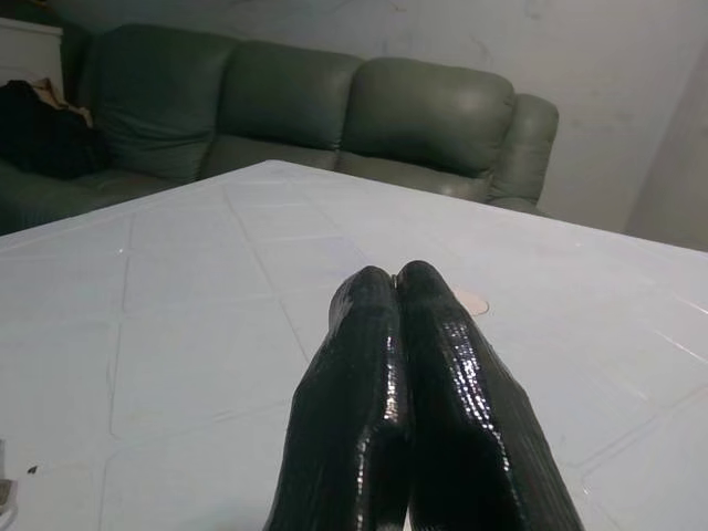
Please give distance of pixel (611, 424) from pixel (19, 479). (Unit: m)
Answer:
0.304 m
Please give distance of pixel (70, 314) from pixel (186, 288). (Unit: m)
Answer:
0.078 m
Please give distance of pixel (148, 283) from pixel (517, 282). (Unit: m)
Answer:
0.341 m
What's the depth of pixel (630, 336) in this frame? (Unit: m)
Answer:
0.384 m
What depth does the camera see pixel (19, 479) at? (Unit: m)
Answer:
0.179 m
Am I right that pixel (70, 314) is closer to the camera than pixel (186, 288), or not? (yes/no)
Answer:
yes
